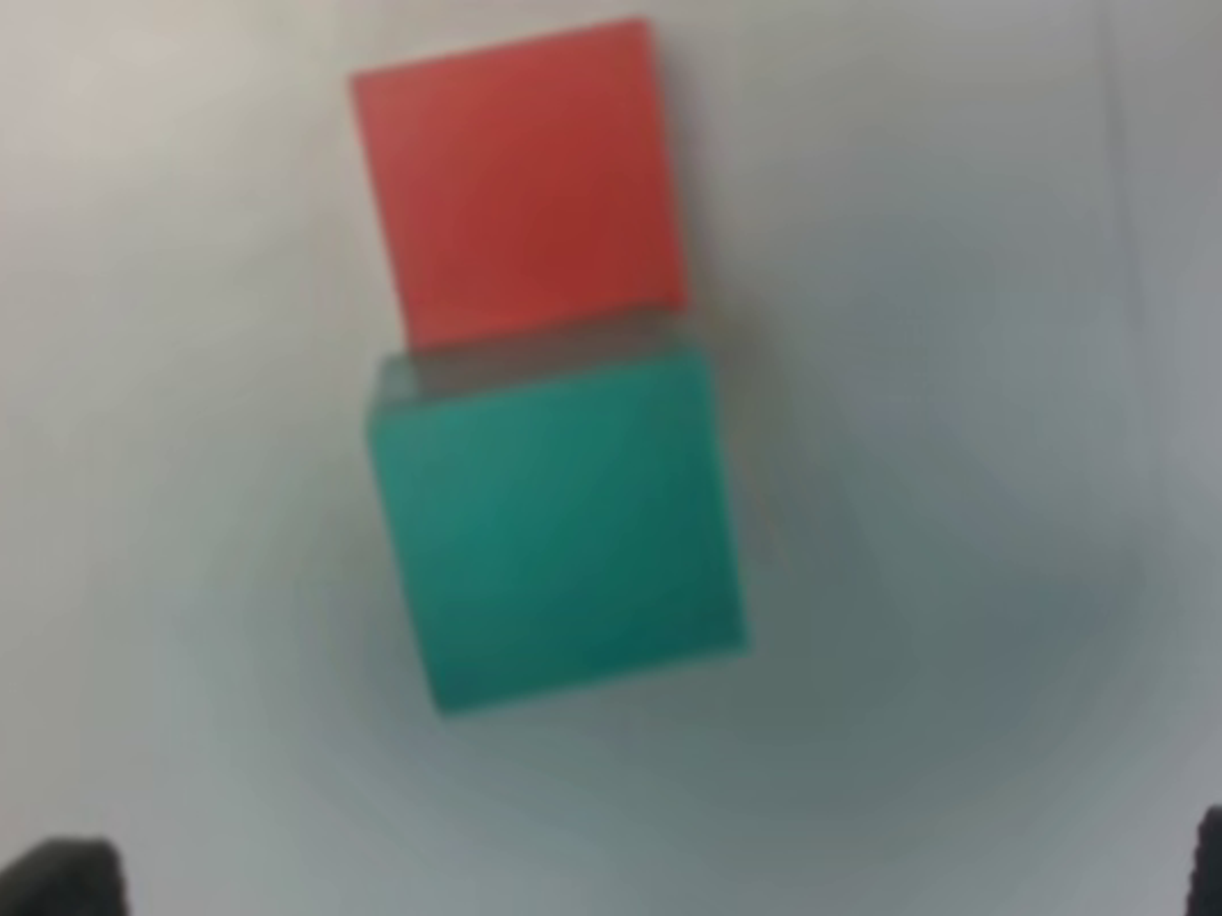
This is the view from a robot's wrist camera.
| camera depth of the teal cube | 162 mm |
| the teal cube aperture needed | 40 mm |
